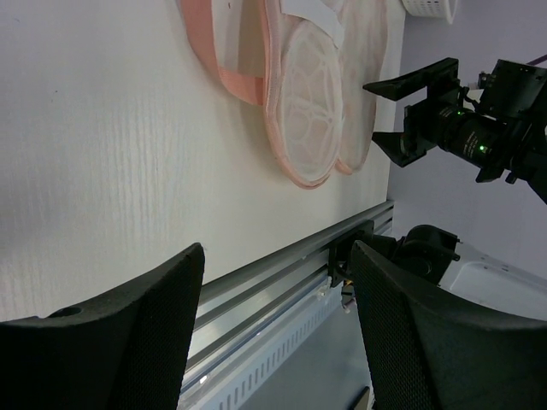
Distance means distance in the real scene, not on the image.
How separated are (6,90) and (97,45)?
1.91 inches

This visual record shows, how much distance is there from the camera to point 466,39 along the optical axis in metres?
0.690

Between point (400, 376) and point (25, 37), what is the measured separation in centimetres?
18.8

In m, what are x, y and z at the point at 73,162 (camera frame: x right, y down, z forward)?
(-0.100, -0.021, 0.162)

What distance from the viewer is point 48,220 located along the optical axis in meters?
0.157

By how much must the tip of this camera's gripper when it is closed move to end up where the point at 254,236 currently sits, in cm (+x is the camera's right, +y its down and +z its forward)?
(-2.1, 0.9, 16.2)

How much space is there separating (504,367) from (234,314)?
0.269 meters

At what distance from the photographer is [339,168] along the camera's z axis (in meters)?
0.466

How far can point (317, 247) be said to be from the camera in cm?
44.4

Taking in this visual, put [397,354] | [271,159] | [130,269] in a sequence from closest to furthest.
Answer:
1. [397,354]
2. [130,269]
3. [271,159]

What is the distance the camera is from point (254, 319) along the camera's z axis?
0.331m

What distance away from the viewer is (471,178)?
2.363 feet

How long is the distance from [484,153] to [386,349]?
1.213 ft

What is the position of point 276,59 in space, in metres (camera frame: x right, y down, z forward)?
(-0.001, -0.111, 0.251)

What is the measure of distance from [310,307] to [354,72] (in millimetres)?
323

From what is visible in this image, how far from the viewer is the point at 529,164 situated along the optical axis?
36.1 centimetres

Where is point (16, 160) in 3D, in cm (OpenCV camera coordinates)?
(-11.3, -2.0, 14.2)

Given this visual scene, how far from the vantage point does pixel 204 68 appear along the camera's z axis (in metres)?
0.228

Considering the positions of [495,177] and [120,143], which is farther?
[495,177]

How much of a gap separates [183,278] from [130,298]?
0.033 m

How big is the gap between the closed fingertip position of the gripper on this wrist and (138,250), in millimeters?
99

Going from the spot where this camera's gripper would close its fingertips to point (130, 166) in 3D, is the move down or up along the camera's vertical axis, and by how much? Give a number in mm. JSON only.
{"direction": "up", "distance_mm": 42}

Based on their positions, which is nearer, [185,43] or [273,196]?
[185,43]

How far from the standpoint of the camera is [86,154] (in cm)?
16.8

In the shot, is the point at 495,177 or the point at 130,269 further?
the point at 495,177

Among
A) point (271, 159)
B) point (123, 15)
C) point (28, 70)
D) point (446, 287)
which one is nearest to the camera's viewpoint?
point (28, 70)

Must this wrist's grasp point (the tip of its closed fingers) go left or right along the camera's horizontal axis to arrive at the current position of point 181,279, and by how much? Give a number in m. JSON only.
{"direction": "left", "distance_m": 0.032}
